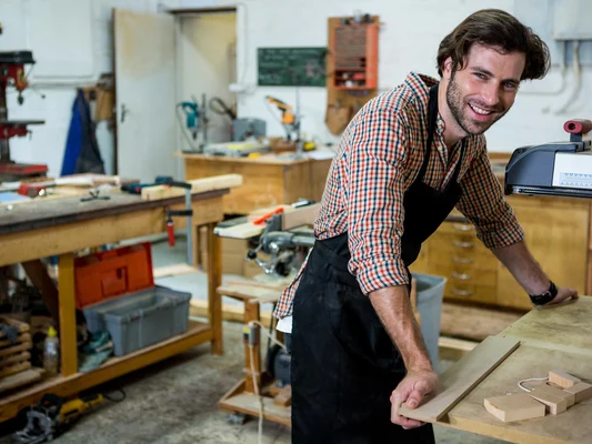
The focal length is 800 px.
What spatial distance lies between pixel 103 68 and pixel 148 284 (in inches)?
122

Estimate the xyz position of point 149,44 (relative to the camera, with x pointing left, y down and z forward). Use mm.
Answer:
(1257, -1519, 6831)

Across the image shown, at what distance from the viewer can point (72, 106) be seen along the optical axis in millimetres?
6362

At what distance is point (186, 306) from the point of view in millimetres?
4023

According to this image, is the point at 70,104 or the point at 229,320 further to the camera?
the point at 70,104

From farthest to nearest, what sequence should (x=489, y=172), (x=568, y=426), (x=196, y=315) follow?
1. (x=196, y=315)
2. (x=489, y=172)
3. (x=568, y=426)

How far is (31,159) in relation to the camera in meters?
6.02

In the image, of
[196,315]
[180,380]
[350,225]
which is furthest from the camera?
[196,315]

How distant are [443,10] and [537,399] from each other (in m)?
4.63

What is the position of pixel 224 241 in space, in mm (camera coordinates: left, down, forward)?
(518, 142, 5800)

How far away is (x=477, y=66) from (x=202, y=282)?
413cm

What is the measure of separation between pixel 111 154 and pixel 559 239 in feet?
12.8

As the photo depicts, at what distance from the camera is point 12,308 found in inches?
146

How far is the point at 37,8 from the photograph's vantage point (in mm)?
5897

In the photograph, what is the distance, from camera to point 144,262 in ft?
13.4

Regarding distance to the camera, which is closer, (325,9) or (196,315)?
(196,315)

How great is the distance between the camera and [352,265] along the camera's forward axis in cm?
173

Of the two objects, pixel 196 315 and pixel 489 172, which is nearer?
pixel 489 172

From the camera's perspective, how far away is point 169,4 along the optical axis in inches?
278

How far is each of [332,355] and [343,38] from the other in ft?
14.5

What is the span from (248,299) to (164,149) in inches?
159

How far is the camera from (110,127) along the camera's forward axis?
6.74 metres

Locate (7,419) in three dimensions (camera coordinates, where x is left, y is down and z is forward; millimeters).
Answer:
(1148, 784, 3167)
